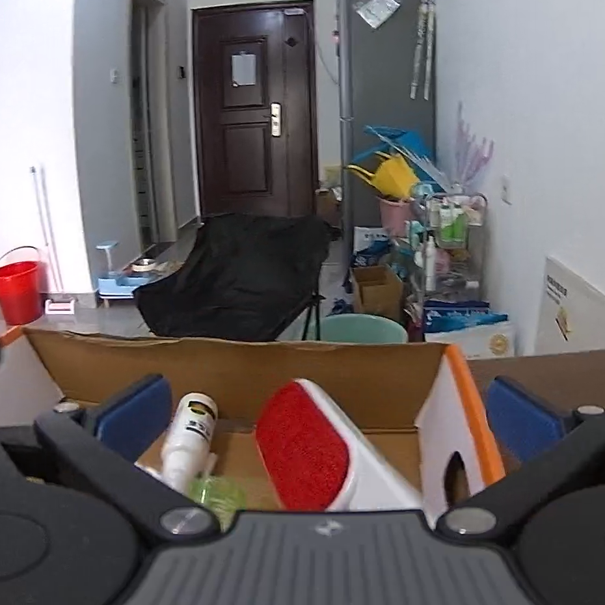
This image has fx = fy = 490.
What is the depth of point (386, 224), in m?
2.65
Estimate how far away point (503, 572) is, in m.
0.04
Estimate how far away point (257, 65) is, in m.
4.22
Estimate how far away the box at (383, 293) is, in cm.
215.4
